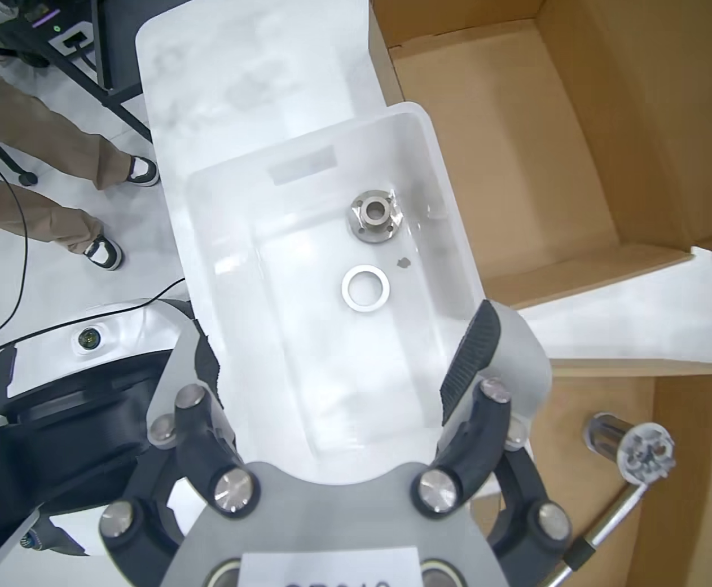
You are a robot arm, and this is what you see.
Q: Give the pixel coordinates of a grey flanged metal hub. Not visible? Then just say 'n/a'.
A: x=374, y=215
